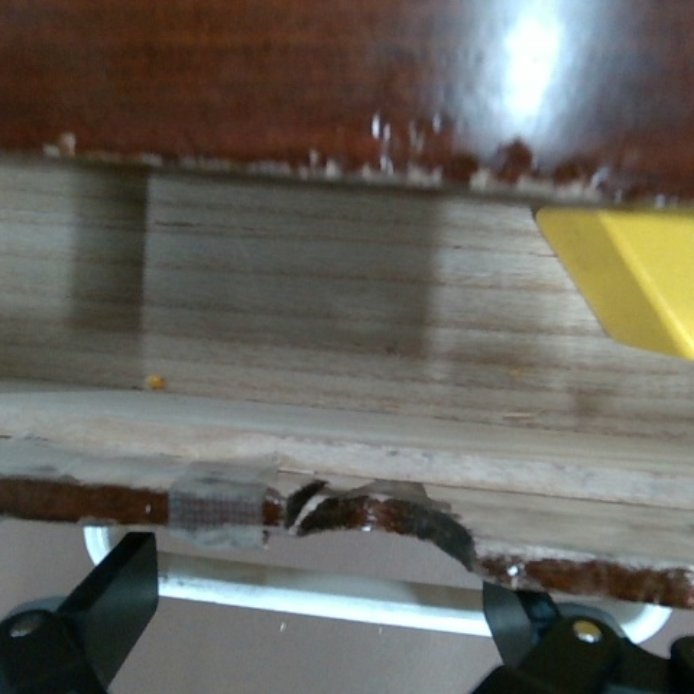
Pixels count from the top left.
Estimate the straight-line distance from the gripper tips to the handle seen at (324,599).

0.4 inches

